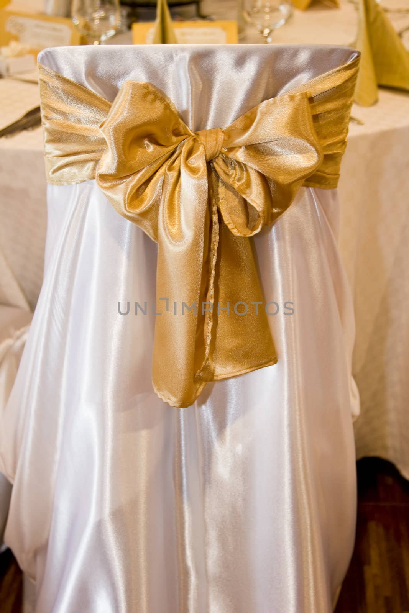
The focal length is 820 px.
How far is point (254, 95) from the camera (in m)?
1.050
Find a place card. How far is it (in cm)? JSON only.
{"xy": [191, 32], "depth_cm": 154.4}
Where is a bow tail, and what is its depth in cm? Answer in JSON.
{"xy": [183, 280], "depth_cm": 104.8}
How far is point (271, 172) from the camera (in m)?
1.025
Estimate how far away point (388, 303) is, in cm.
154.7
